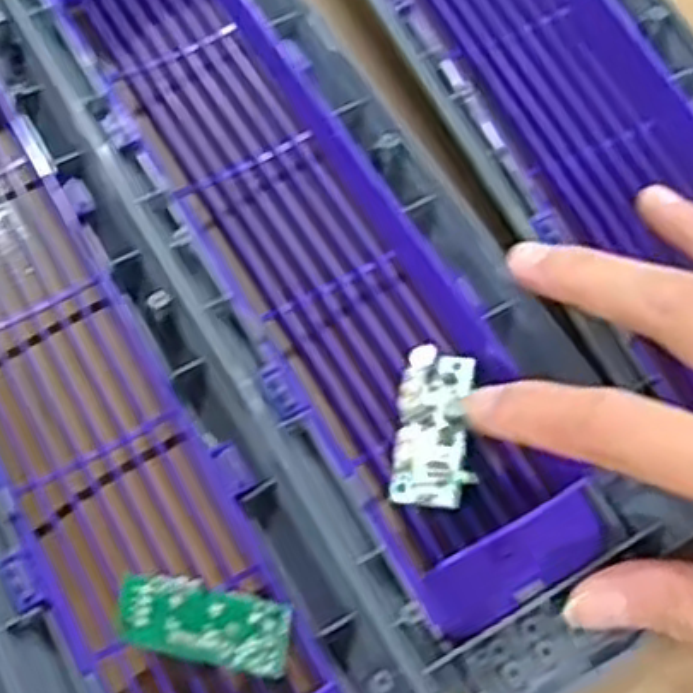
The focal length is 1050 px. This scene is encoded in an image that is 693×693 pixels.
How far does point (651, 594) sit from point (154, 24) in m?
0.231

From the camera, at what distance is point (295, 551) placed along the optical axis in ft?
0.919

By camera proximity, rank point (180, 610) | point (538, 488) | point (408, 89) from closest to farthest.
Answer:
point (180, 610) < point (538, 488) < point (408, 89)

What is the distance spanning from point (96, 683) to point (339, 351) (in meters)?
0.108

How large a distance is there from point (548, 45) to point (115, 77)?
5.53 inches

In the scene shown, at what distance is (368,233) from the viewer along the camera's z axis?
12.43 inches

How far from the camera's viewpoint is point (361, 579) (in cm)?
25.6

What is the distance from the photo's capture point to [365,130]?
321 millimetres

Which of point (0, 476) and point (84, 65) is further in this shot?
point (84, 65)

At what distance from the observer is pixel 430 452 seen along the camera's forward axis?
28.2cm

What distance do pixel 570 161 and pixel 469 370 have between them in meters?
0.078

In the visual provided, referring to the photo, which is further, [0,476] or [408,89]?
[408,89]

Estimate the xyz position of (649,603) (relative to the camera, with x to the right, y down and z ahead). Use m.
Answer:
(0.072, 0.061, 0.260)

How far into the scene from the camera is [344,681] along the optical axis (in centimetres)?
27.1

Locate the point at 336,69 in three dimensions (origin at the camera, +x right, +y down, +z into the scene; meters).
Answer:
(-0.003, -0.088, 0.328)

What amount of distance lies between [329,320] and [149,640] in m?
0.100

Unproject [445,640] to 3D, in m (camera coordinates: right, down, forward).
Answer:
(0.024, 0.073, 0.267)

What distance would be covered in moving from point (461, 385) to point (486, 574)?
5.0cm

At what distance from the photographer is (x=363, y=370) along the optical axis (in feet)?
0.977

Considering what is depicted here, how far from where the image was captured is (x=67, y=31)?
1.090 ft

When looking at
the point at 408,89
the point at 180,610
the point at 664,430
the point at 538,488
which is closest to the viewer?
the point at 664,430

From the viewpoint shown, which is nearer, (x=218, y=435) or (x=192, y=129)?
(x=218, y=435)

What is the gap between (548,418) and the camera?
256 mm
